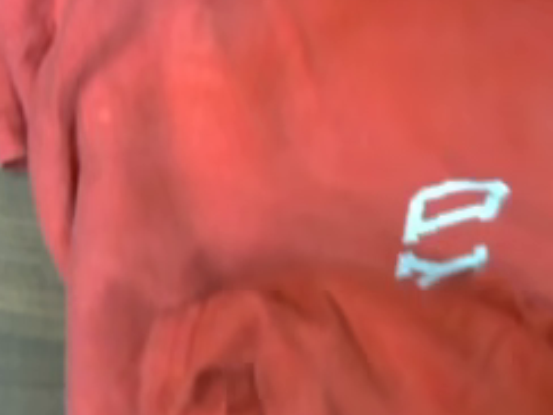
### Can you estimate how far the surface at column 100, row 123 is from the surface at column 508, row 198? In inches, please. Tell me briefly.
Straight line: 6.0 in.

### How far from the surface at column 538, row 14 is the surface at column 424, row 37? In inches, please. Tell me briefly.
Estimated: 1.9 in.

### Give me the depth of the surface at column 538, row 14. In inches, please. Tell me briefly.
11.2 in.

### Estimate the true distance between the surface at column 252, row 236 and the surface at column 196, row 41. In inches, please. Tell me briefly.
approx 2.7 in

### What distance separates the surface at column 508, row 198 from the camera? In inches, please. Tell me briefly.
11.1 in.

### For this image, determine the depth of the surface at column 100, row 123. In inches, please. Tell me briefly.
9.4 in, roughly.

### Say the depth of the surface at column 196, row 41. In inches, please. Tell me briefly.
Roughly 9.8 in from the viewpoint.

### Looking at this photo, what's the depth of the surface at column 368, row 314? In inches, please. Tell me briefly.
Around 9.9 in.

